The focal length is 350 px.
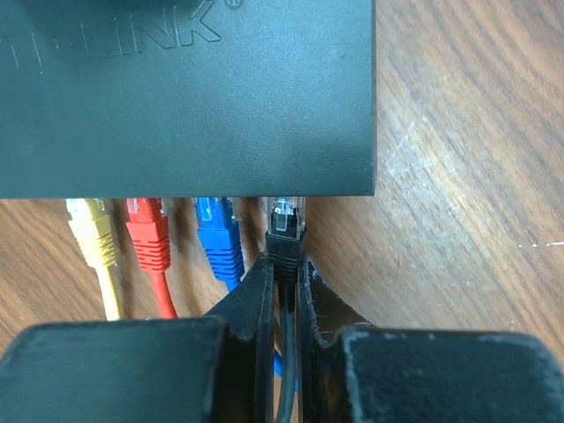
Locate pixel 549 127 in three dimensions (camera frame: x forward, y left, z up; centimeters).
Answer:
(12.6, -9.6, 3.3)

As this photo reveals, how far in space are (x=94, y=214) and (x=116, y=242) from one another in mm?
26

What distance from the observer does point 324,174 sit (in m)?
0.106

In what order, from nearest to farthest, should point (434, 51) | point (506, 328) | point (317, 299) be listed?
point (317, 299) → point (434, 51) → point (506, 328)

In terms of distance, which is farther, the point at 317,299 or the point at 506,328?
the point at 506,328

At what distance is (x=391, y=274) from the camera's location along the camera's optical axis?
149mm

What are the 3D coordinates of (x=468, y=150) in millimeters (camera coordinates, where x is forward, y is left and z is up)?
(132, -69, 26)

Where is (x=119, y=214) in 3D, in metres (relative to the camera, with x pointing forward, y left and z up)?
(0.159, 0.078, 0.001)

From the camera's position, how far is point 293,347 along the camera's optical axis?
0.410ft

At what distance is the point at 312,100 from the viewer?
0.326 feet

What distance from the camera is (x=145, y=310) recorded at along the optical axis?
0.170m

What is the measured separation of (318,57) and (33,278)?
176mm

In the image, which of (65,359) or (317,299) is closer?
(65,359)

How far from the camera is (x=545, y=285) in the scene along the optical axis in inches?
5.56

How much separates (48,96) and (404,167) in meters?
0.125

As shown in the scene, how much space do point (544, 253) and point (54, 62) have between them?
188 millimetres

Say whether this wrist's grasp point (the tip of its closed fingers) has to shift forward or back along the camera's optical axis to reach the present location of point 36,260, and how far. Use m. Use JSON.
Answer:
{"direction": "forward", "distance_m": 0.022}

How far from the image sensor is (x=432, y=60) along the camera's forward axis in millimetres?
126

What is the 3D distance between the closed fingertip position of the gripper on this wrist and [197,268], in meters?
0.043

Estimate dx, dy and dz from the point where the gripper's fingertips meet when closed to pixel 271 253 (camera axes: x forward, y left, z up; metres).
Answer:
(-0.025, 0.005, 0.005)

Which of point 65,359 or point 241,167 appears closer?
point 65,359

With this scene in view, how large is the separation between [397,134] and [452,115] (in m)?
0.021

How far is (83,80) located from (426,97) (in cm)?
11.7

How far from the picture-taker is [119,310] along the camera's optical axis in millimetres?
164

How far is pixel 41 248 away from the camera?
0.556 ft

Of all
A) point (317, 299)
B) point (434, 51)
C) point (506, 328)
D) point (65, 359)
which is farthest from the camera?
point (506, 328)

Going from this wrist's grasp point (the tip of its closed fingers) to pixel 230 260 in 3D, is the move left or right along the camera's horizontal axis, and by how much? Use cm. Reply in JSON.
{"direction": "left", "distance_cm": 2.0}
